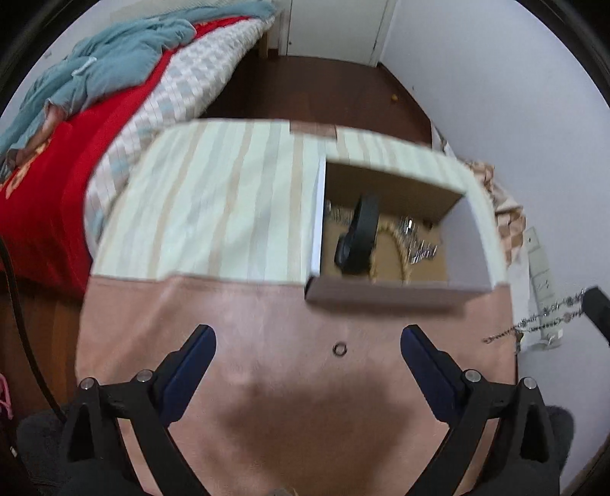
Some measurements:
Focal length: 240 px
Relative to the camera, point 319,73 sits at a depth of 54.9 in.
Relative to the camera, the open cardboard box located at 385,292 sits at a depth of 7.3 in.
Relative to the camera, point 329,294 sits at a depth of 8.0 in.
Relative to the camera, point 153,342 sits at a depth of 7.2 in.
